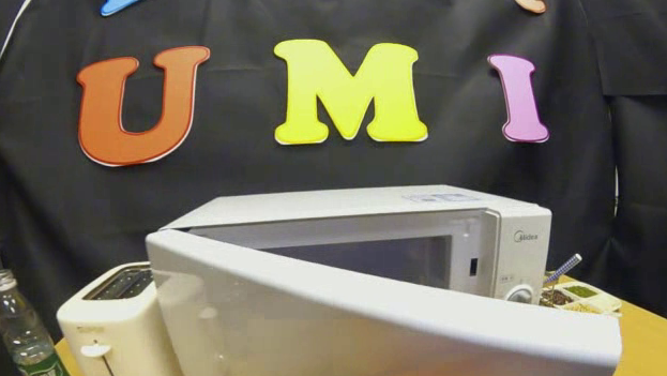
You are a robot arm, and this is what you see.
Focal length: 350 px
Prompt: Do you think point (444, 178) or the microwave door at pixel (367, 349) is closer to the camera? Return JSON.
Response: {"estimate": "microwave door at pixel (367, 349)"}

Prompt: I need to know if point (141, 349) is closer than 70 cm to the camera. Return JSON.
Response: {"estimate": true}

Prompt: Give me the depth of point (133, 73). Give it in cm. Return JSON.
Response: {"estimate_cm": 67.5}

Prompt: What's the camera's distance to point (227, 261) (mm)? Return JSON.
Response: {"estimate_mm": 182}

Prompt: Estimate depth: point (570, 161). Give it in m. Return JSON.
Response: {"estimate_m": 0.886}

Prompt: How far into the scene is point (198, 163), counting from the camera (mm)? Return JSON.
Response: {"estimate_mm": 712}

